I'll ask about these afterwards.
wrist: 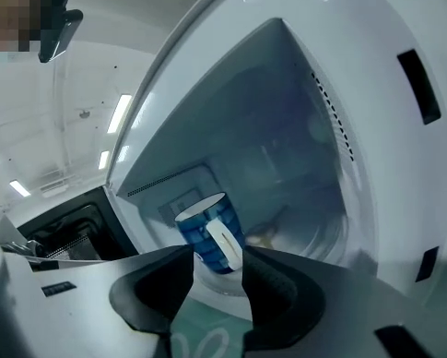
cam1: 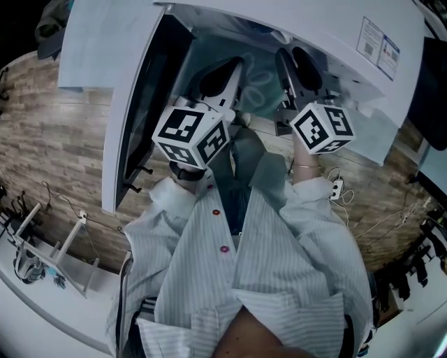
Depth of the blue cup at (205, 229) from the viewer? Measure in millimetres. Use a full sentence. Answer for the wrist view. As far as I can tell, the blue cup at (205, 229) is 140 millimetres from the camera.
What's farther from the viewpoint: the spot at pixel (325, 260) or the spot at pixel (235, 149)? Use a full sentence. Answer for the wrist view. From the camera's viewpoint, the farther of the spot at pixel (325, 260) and the spot at pixel (235, 149) is the spot at pixel (235, 149).
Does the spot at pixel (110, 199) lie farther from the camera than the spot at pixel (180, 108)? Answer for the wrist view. Yes
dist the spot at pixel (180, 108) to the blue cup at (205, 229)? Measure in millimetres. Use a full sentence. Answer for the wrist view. The distance from the spot at pixel (180, 108) to the blue cup at (205, 229) is 115 millimetres.
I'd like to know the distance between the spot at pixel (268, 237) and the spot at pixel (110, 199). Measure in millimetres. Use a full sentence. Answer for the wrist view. Taking depth into account, the spot at pixel (268, 237) and the spot at pixel (110, 199) are 276 millimetres apart.
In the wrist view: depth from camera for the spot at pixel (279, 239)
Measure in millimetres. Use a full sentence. Seen from the camera, the spot at pixel (279, 239) lies at a depth of 190 millimetres.
